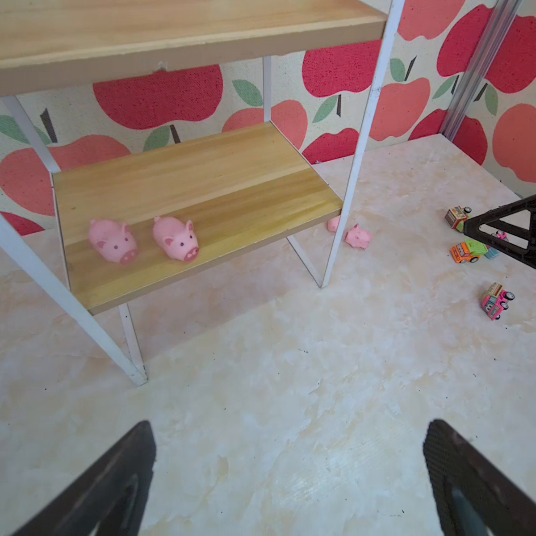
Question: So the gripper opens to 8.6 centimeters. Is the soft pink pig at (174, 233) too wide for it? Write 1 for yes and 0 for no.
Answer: 0

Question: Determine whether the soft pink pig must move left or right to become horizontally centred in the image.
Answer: right

